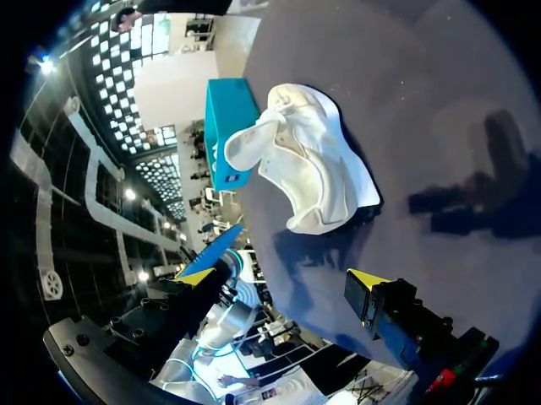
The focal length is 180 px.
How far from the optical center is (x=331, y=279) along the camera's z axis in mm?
355

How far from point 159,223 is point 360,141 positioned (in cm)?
834.7

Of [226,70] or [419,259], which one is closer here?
[419,259]

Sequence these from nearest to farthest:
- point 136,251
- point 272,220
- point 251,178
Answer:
point 272,220 < point 251,178 < point 136,251

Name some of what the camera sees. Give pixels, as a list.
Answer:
- shoe [314, 173]

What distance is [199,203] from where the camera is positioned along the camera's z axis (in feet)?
21.946

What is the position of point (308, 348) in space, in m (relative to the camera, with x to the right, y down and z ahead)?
(0.445, 2.464, 2.345)

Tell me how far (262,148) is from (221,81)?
18.96 inches

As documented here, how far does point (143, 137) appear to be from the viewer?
500.8 cm

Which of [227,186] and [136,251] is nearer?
[227,186]

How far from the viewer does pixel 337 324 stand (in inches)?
14.27

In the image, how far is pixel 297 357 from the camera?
7.057ft

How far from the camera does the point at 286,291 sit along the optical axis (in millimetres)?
633

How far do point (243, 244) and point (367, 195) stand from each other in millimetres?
3976

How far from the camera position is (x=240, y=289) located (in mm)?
2971

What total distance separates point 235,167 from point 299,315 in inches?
23.07

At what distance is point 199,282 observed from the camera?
0.287ft

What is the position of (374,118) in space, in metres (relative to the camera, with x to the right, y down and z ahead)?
(0.119, -0.116, 0.188)
